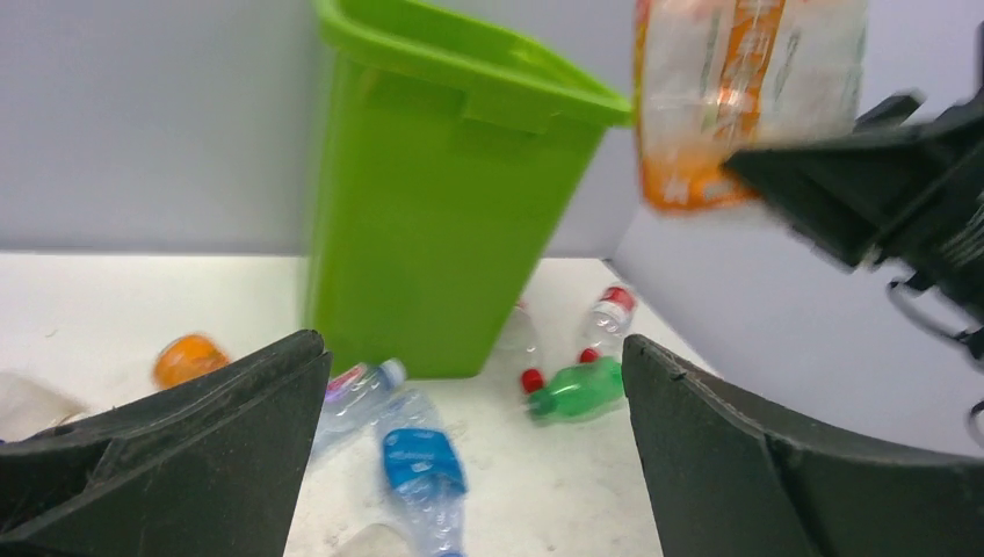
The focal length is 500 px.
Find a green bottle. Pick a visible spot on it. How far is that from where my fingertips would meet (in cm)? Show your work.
Where the fingertips would meet: at (471, 342), depth ~ 14.9 cm
Green bottle: at (585, 388), depth ~ 63.7 cm
Ahead = object depth - fingertip depth = 63.7 - 14.9 = 48.8 cm
Right of the fingertips ~ 12.7 cm
Down from the fingertips ~ 11.4 cm
Total distance = sqrt(ahead**2 + right**2 + down**2) = sqrt(48.8**2 + 12.7**2 + 11.4**2) = 51.7 cm
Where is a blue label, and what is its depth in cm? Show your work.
Position in the image: (418, 453)
Edges: (384, 457), (459, 461)
Apparent size = sqrt((459 - 384)**2 + (461 - 457)**2) = 75 px
Physical size ~ 7.7 cm
Depth = focal length * physical size / apparent size = 500 * 7.7 / 75 = 51.3 cm
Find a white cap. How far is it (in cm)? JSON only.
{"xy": [395, 370], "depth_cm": 56.5}
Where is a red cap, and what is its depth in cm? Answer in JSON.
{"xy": [530, 380], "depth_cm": 62.7}
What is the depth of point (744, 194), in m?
0.269
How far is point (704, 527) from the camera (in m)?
0.091
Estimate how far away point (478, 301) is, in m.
0.568
